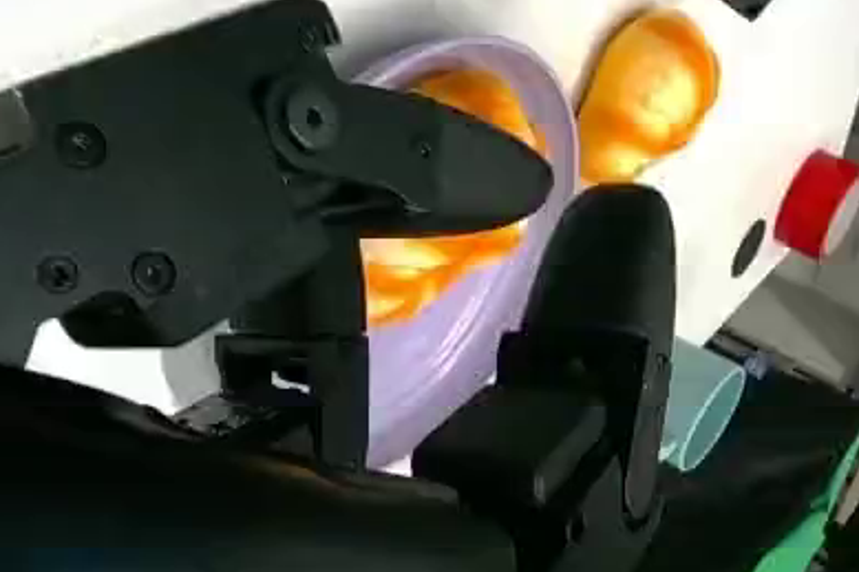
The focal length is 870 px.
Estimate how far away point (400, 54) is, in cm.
28.6
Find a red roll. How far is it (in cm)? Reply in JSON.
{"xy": [818, 208], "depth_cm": 76.2}
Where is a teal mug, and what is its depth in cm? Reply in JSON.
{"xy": [701, 407], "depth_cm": 52.7}
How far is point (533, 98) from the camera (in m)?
0.36
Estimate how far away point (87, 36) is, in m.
0.22
